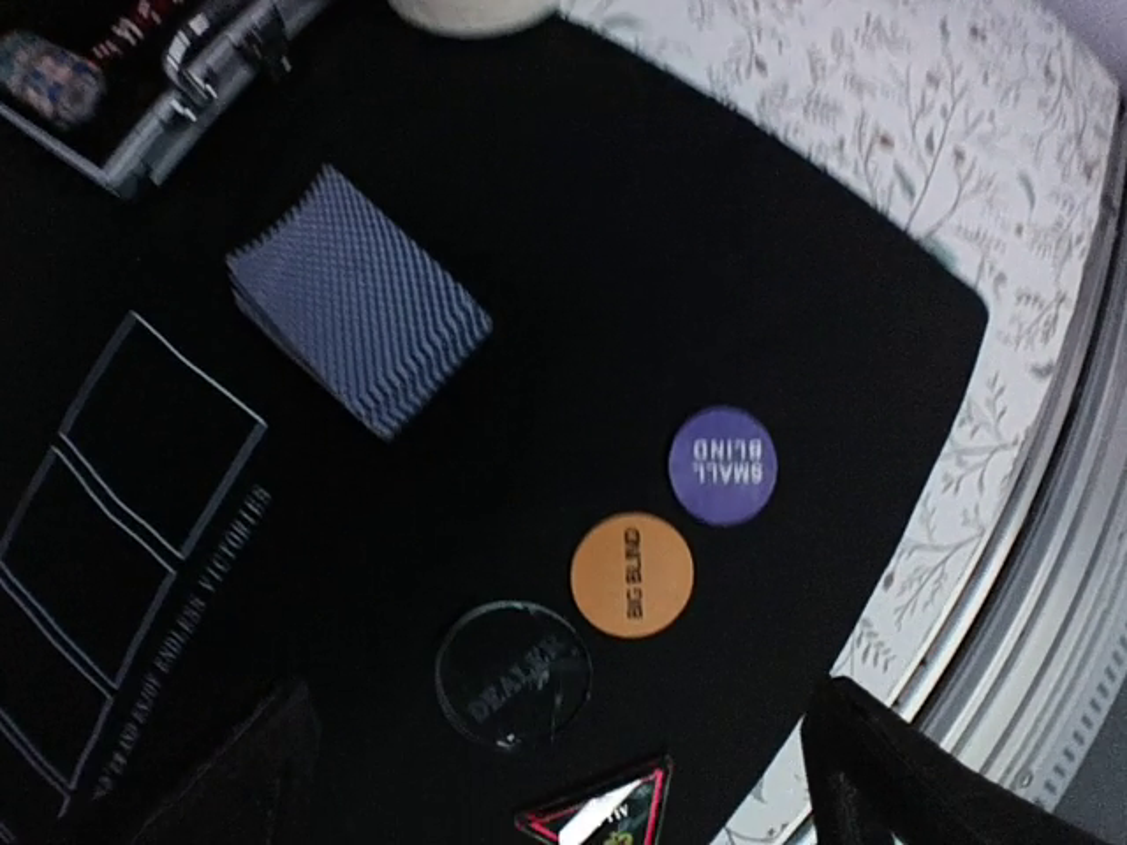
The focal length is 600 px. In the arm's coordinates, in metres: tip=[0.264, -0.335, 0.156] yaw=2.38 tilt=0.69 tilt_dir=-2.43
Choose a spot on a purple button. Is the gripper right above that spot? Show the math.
Purple button: at (722, 456)
Spot straight below the gripper: (532, 627)
Gap right in the image: about 0.079 m
Gap up in the image: about 0.069 m
Image right, in the arm's axes = (cos(yaw), sin(yaw)) = (cos(2.38), sin(2.38)) = (-0.724, 0.690)
Image up, in the arm's axes = (-sin(yaw), cos(yaw)) = (-0.690, -0.724)
Move = gap right * image right + gap up * image up = 0.079 * (-0.724, 0.690) + 0.069 * (-0.690, -0.724) = (-0.105, 0.005) m
New position = tip + move = (0.264, -0.335) + (-0.105, 0.005) = (0.159, -0.330) m
Length of the move = sqrt((-0.105)^2 + 0.005^2) = 0.105 m
Lined up (within 0.02 m)? 0.105 >= 0.02, so no
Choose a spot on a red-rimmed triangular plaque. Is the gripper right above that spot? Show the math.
Red-rimmed triangular plaque: at (620, 810)
Spot straight below the gripper: (532, 627)
Gap right in the image: about 0.037 m
Gap up in the image: about -0.084 m
Image right, in the arm's axes = (cos(yaw), sin(yaw)) = (cos(2.38), sin(2.38)) = (-0.724, 0.690)
Image up, in the arm's axes = (-sin(yaw), cos(yaw)) = (-0.690, -0.724)
Move = gap right * image right + gap up * image up = 0.037 * (-0.724, 0.690) + (-0.084) * (-0.690, -0.724) = (0.031, 0.086) m
New position = tip + move = (0.264, -0.335) + (0.031, 0.086) = (0.295, -0.249) m
Length of the move = sqrt(0.031^2 + 0.086^2) = 0.091 m
Lined up (within 0.02 m)? 0.091 >= 0.02, so no
